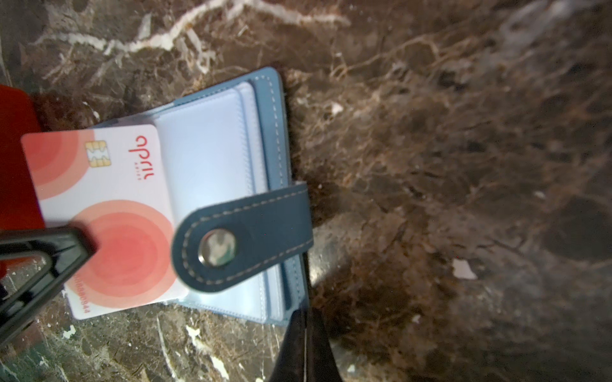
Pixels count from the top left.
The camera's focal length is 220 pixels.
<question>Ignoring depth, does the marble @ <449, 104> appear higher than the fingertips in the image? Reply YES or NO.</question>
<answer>YES</answer>
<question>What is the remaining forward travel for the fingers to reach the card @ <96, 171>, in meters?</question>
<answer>0.037m</answer>
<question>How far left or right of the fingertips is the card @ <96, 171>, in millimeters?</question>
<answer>left: 98mm</answer>
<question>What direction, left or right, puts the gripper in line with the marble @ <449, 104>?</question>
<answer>right</answer>
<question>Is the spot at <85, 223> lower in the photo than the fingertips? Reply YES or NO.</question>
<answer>NO</answer>
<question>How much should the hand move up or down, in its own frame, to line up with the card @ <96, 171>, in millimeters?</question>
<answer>up: 52mm</answer>
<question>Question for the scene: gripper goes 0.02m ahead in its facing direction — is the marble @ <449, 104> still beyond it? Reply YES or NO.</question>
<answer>NO</answer>
